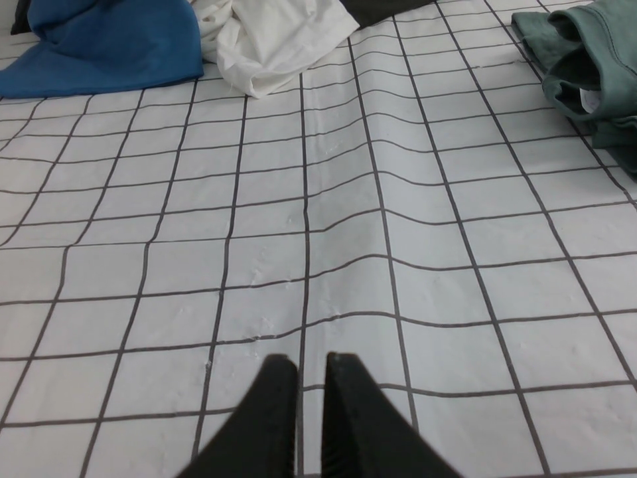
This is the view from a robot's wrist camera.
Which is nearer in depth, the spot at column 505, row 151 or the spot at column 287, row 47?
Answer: Between the spot at column 287, row 47 and the spot at column 505, row 151, the nearer to the camera turns out to be the spot at column 505, row 151.
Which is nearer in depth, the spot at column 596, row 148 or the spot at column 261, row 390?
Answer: Between the spot at column 261, row 390 and the spot at column 596, row 148, the nearer to the camera turns out to be the spot at column 261, row 390.
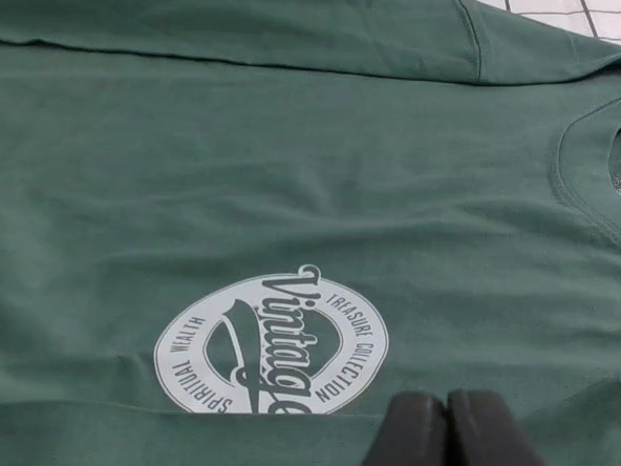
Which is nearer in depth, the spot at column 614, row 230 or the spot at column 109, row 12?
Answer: Between the spot at column 109, row 12 and the spot at column 614, row 230, the nearer to the camera turns out to be the spot at column 614, row 230.
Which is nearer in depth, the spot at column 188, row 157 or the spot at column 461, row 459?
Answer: Between the spot at column 461, row 459 and the spot at column 188, row 157, the nearer to the camera turns out to be the spot at column 461, row 459.
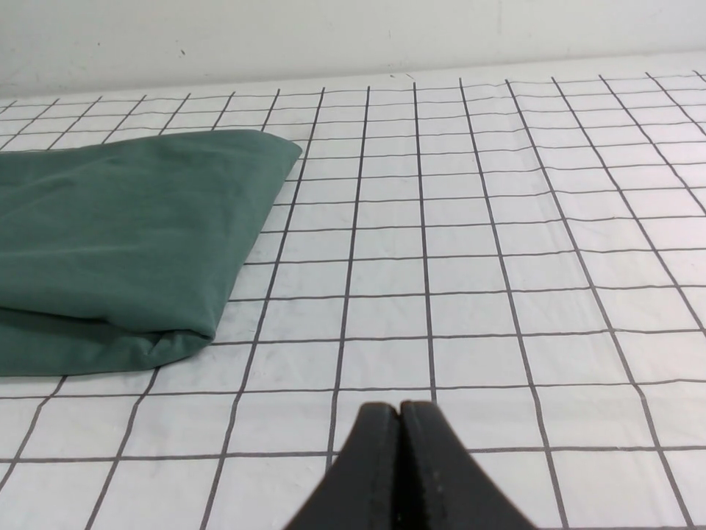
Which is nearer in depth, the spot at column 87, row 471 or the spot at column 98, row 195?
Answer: Between the spot at column 98, row 195 and the spot at column 87, row 471, the nearer to the camera turns out to be the spot at column 87, row 471.
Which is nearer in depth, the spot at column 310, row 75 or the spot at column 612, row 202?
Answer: Between the spot at column 612, row 202 and the spot at column 310, row 75, the nearer to the camera turns out to be the spot at column 612, row 202.
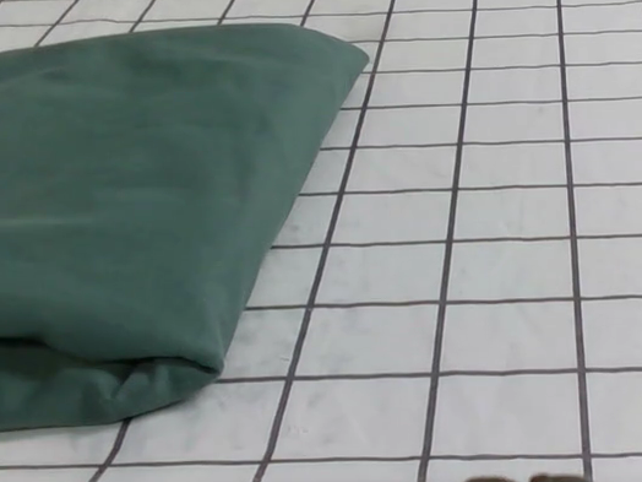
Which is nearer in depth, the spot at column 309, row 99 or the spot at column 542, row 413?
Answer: Between the spot at column 542, row 413 and the spot at column 309, row 99, the nearer to the camera turns out to be the spot at column 542, row 413.
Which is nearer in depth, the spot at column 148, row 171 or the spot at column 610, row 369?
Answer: Between the spot at column 610, row 369 and the spot at column 148, row 171, the nearer to the camera turns out to be the spot at column 610, row 369.
